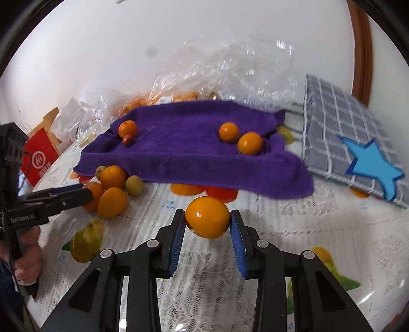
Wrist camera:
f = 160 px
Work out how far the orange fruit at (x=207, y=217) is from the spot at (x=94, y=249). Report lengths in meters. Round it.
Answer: 0.14 m
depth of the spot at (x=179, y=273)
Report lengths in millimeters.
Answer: 114 mm
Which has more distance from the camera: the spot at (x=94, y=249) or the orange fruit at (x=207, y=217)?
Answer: the spot at (x=94, y=249)
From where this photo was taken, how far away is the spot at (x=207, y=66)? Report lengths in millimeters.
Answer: 372 mm
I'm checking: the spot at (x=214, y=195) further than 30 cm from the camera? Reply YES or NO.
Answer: NO
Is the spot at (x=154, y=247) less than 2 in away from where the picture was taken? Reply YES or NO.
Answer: NO
